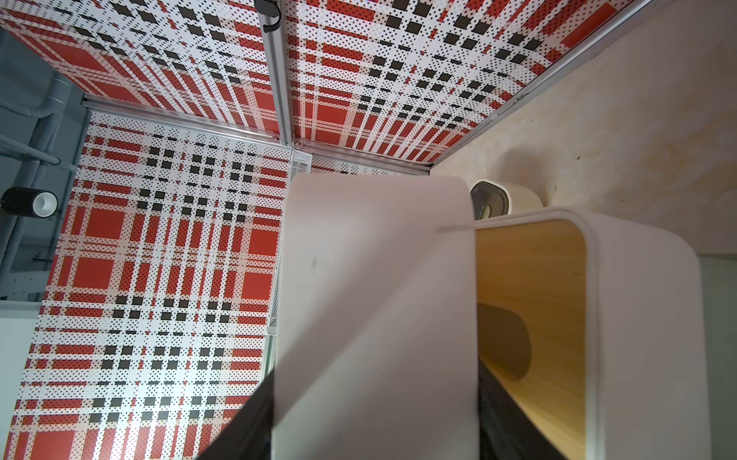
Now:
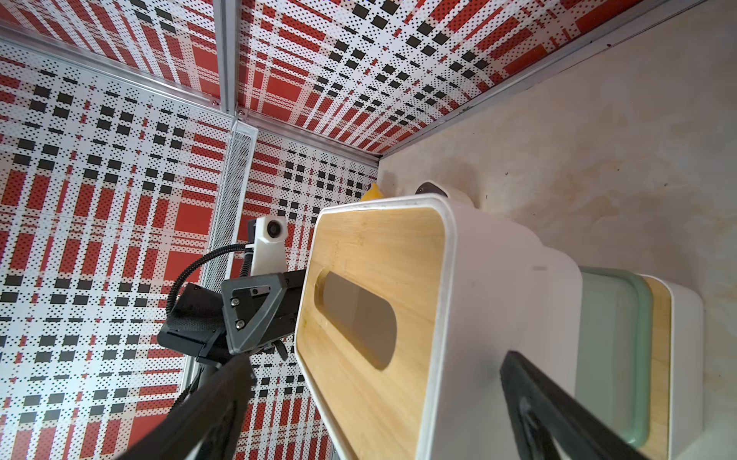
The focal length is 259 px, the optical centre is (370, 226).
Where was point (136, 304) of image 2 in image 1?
[221, 320]
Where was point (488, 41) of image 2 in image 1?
[537, 16]
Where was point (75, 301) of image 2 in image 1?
[177, 318]
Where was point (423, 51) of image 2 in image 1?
[463, 46]
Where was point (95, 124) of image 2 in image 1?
[188, 170]
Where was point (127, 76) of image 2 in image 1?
[210, 128]
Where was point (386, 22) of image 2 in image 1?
[420, 26]
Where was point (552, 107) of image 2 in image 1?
[631, 69]
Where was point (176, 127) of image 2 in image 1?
[247, 164]
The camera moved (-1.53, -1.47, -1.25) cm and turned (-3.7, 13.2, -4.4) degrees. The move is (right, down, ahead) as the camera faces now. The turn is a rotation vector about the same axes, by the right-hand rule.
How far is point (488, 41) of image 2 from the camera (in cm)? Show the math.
In image 1: (537, 16)
Lens distortion: small, but non-square pixels can throw off triangulation
Estimated depth ≈ 43.3 cm
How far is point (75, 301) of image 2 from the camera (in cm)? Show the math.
In image 1: (177, 318)
Lens distortion: small
Without the rotation = (177, 318) rotated by (3.7, -13.2, 4.4) degrees = (61, 299)
Disparity in x = 61 - 75 = -14 px
Pixels from centre = 61 - 370 = -309 px
Depth = (focal length · move right - pixels from centre · move ahead) / disparity = (259 · (-1.53) - (-309) · (-1.25)) / (-14) = (-396.27 - 386.25) / (-14) = -782.52 / (-14) = 55.9 cm
